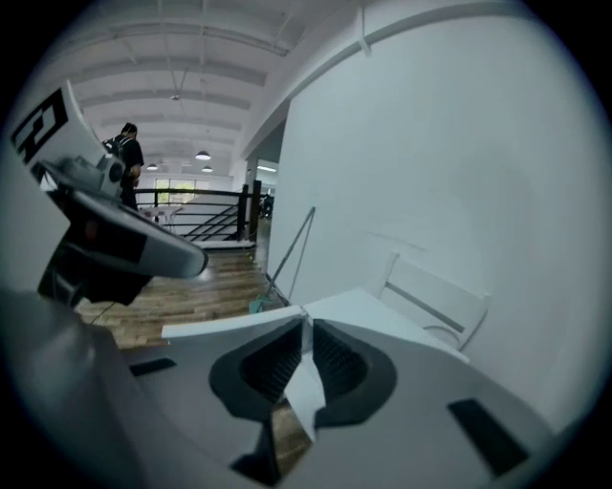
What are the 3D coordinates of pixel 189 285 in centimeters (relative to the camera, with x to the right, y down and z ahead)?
(-124.8, 42.1, 126.1)

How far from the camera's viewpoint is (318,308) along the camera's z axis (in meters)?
0.40

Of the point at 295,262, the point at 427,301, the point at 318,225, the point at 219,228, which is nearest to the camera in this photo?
the point at 427,301

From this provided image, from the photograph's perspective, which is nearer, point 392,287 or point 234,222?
point 392,287

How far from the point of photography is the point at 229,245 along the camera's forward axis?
2.31 metres

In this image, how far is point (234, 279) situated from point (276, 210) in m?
0.95

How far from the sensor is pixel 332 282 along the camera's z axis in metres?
0.78

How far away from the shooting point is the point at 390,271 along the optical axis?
49.2cm

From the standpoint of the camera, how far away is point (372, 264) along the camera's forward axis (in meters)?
0.57

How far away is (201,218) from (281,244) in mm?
1777

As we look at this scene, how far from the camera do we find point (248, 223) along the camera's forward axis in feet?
8.70

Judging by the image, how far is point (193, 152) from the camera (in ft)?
12.87

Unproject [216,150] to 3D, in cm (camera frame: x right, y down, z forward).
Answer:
(-334.3, -352.9, 424.6)

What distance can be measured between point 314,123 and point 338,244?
35.94 inches

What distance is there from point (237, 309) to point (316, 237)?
97.4cm

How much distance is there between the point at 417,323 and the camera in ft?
1.26

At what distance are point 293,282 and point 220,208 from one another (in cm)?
198.8

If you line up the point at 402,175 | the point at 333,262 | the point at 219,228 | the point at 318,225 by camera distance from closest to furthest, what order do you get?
the point at 402,175 < the point at 333,262 < the point at 318,225 < the point at 219,228

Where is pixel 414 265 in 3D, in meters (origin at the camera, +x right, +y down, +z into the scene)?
(0.362, 0.066, 0.420)

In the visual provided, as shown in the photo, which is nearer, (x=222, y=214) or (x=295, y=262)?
(x=295, y=262)

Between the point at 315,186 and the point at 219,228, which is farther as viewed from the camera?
the point at 219,228

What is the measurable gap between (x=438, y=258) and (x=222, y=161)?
6.39 metres

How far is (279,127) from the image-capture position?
6.621 ft
